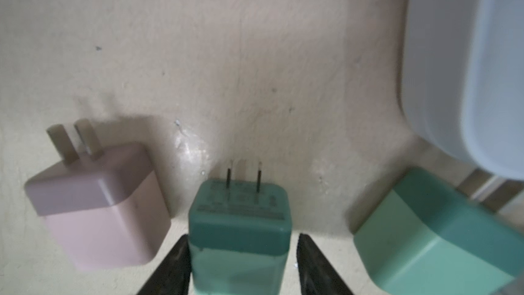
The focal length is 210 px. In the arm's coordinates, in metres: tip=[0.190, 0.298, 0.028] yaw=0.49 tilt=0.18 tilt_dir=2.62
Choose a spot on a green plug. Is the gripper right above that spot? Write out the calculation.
Green plug: pixel (238, 205)
Where the gripper would land: (243, 250)
Error right in the image: about -0.002 m
Error up in the image: about 0.024 m
Image right, in the arm's axes = (cos(yaw), sin(yaw)) = (cos(0.49), sin(0.49)) = (0.882, 0.471)
Image up, in the arm's axes = (-sin(yaw), cos(yaw)) = (-0.471, 0.882)
Move = error right * image right + error up * image up = -0.002 * (0.882, 0.471) + 0.024 * (-0.471, 0.882) = (-0.013, 0.020) m
Goal = tip + move = (0.190, 0.298) + (-0.013, 0.020) = (0.177, 0.318) m
Distance to move = sqrt((-0.013)^2 + 0.020^2) = 0.024 m
Lined up (within 0.02 m)? 0.024 >= 0.02, so no
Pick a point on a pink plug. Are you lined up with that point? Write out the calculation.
Pink plug: pixel (98, 205)
Where the gripper would land: (243, 250)
Error right in the image: about -0.053 m
Error up in the image: about 0.028 m
Image right, in the arm's axes = (cos(yaw), sin(yaw)) = (cos(0.49), sin(0.49)) = (0.882, 0.471)
Image up, in the arm's axes = (-sin(yaw), cos(yaw)) = (-0.471, 0.882)
Move = error right * image right + error up * image up = -0.053 * (0.882, 0.471) + 0.028 * (-0.471, 0.882) = (-0.060, 0.000) m
Goal = tip + move = (0.190, 0.298) + (-0.060, 0.000) = (0.130, 0.298) m
Distance to move = sqrt((-0.060)^2 + 0.000^2) = 0.060 m
Lined up (within 0.02 m)? 0.060 >= 0.02, so no
